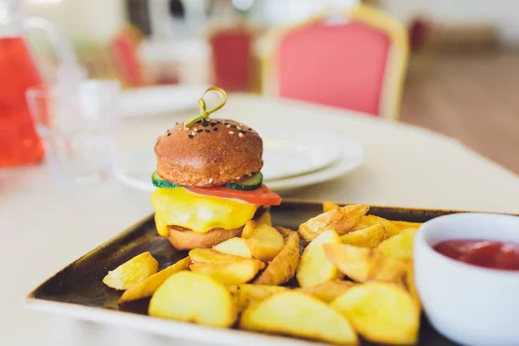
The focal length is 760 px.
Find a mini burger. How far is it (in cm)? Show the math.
Location: (208, 181)
Edge pixels: (189, 248), (224, 92)
Apparent size = sqrt((224 - 189)**2 + (248 - 92)**2) = 160 px
Real size ~ 11.0 cm
Distance from the camera = focal length * real size / apparent size = 760 * 11.0 / 160 = 52.2 cm
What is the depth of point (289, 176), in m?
0.599
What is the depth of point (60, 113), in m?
0.704
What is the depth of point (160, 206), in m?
0.537
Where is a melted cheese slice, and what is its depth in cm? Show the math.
Location: (198, 211)
Edge pixels: (153, 208), (253, 215)
Apparent size = sqrt((253 - 153)**2 + (215 - 208)**2) = 100 px
Real size ~ 6.9 cm
Distance from the camera = focal length * real size / apparent size = 760 * 6.9 / 100 = 52.4 cm
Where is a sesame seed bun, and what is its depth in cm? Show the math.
Location: (208, 153)
Edge pixels: (156, 157), (262, 149)
Apparent size = sqrt((262 - 156)**2 + (157 - 149)**2) = 106 px
Real size ~ 7.2 cm
Distance from the camera = focal length * real size / apparent size = 760 * 7.2 / 106 = 51.6 cm
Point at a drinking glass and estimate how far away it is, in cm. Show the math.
Location: (77, 128)
Edge pixels: (70, 85), (86, 182)
Apparent size = sqrt((86 - 70)**2 + (182 - 85)**2) = 98 px
Real size ~ 9.2 cm
Distance from the camera = focal length * real size / apparent size = 760 * 9.2 / 98 = 71.3 cm
